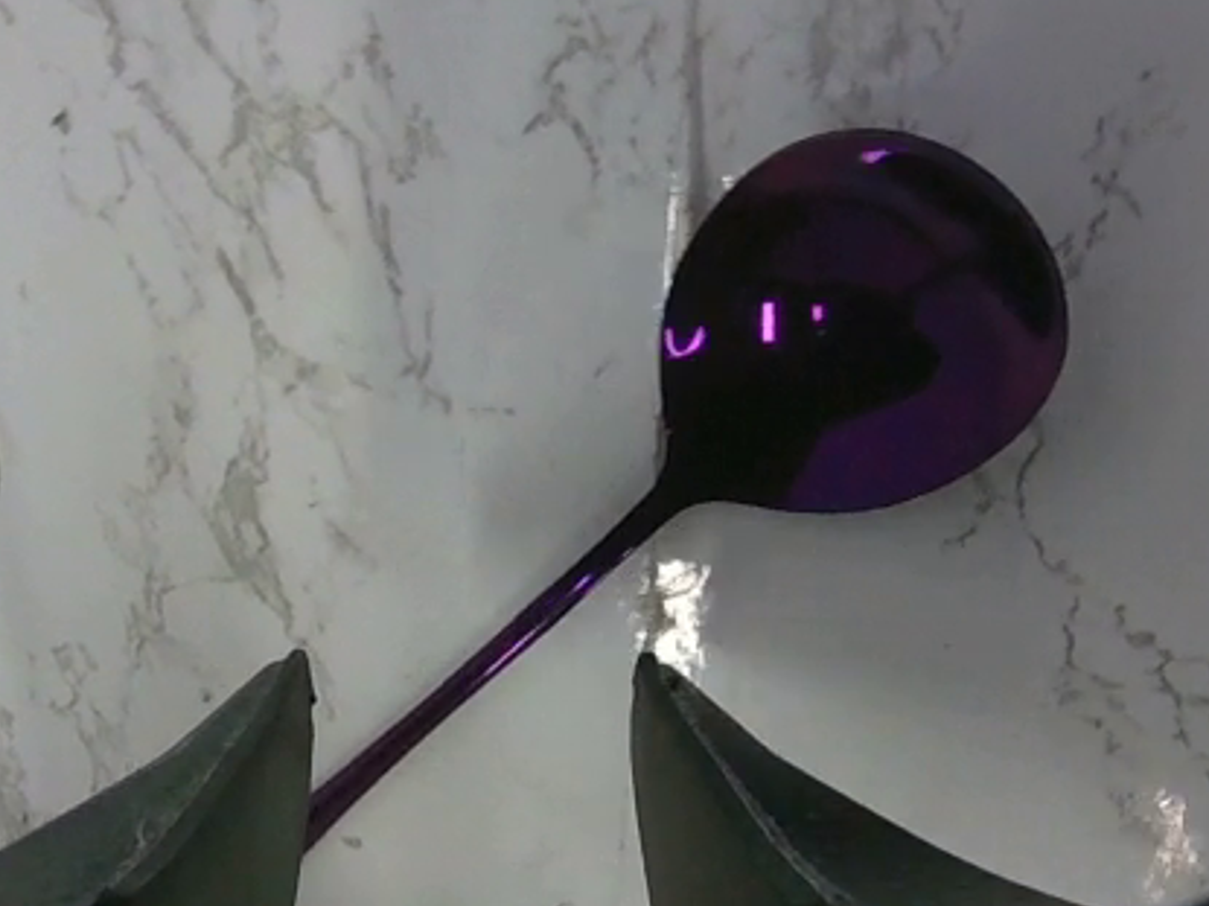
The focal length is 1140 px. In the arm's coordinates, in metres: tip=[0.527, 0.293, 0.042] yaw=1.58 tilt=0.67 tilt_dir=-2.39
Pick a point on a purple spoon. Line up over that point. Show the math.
Purple spoon: at (860, 342)
Going straight down, the gripper lands at: (545, 614)
Offset right in the image ≈ 0.044 m
Offset up in the image ≈ 0.051 m
Image right, in the arm's axes = (cos(yaw), sin(yaw)) = (cos(1.58), sin(1.58)) = (-0.009, 1.000)
Image up, in the arm's axes = (-sin(yaw), cos(yaw)) = (-1.000, -0.009)
Move = offset right * image right + offset up * image up = 0.044 * (-0.009, 1.000) + 0.051 * (-1.000, -0.009) = (-0.051, 0.044) m
Goal = tip + move = (0.527, 0.293) + (-0.051, 0.044) = (0.476, 0.337) m
Length of the move = sqrt((-0.051)^2 + 0.044^2) = 0.067 m
Already lined up (within 0.02 m)? 0.067 >= 0.02, so no
